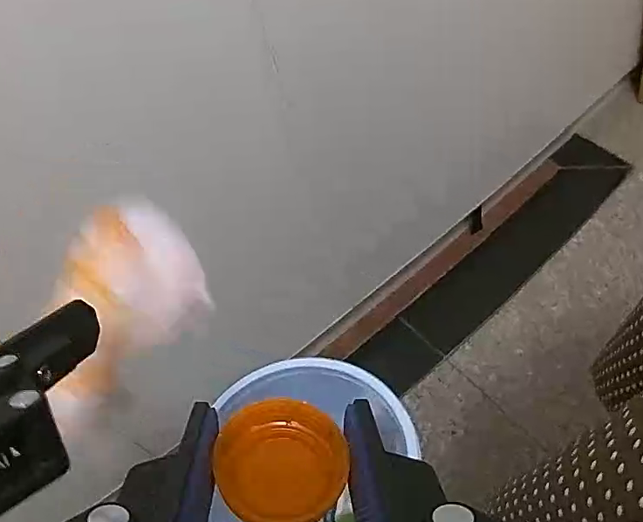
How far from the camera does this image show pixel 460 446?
74.3 centimetres

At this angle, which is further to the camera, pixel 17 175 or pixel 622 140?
pixel 622 140

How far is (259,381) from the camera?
591mm

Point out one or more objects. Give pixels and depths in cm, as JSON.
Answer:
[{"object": "bin", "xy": [401, 435], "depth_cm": 52.7}, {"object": "bag", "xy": [140, 278], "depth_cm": 53.9}, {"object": "round orange cup", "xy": [281, 465], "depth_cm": 10.7}]

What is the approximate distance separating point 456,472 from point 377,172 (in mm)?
437

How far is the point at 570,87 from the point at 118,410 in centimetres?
92.7

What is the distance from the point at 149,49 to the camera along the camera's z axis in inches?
16.06

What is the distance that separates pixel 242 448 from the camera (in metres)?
0.108

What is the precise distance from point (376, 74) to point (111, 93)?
305 mm

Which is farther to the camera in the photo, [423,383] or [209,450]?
[423,383]

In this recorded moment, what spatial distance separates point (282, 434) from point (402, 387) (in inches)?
29.33

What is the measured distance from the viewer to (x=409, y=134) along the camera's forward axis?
0.685 metres

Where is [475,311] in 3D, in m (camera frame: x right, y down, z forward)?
(0.259, 0.082, 0.874)

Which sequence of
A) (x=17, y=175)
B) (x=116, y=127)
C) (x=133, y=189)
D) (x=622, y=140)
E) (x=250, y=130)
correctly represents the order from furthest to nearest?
(x=622, y=140), (x=250, y=130), (x=133, y=189), (x=116, y=127), (x=17, y=175)

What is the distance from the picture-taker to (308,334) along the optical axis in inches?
31.54

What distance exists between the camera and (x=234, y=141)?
51.9cm

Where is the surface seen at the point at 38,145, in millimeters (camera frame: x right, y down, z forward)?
(-229, -97, 390)

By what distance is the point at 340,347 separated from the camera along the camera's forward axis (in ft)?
2.847
